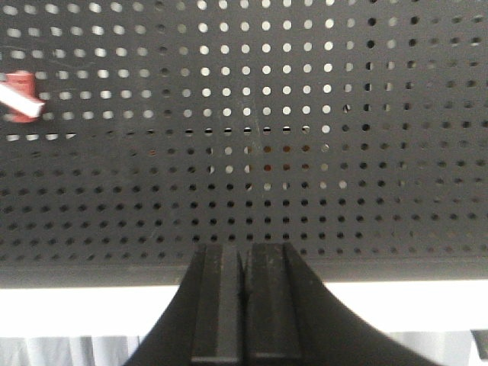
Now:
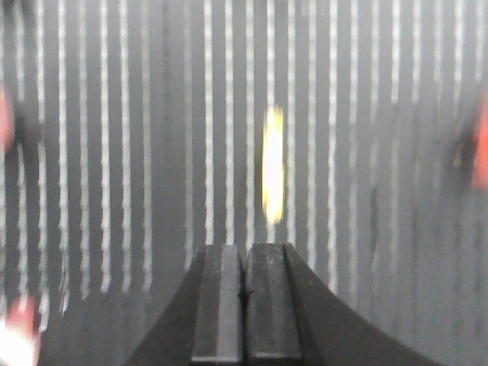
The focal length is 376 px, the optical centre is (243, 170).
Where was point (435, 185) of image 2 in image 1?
out of view
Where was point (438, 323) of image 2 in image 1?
[450, 57]
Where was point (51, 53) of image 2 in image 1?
out of view
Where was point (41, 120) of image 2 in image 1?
out of view
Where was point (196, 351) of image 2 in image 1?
on the gripper
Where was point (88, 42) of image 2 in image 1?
out of view
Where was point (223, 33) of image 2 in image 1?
out of view
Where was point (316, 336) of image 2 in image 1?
on the gripper
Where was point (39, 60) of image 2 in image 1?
out of view
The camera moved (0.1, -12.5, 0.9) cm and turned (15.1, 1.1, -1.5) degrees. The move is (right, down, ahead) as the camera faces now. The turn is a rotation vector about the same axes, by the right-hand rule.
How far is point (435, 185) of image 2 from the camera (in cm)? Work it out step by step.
Match in image 1: out of view, so can't triangulate
Estimated depth ≈ 29.8 cm
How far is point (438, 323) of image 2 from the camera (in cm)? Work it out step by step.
Match in image 1: (450, 57)
Lens distortion: small
With the camera's turn undone = (450, 57) rotated by (-15.1, -1.1, 1.5) degrees = (434, 165)
Shift in y = 165 - 323 = -158 px
Pixels from centre = 165 - 170 = -5 px
Depth = (focal length × move down - pixels from centre × move ahead) / shift = (376 × (-12.5) - (-5) × 0.9) / (-158) = (-4700 - (-4.5)) / (-158) = -4695.5 / (-158) = 29.7 cm
